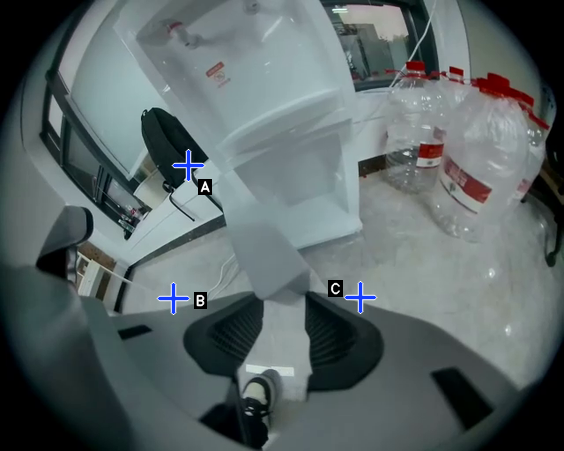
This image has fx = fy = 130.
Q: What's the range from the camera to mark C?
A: 0.352 m.
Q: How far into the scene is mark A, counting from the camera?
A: 0.570 m.
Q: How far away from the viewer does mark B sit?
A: 0.666 m.
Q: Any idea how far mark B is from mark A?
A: 0.844 m.
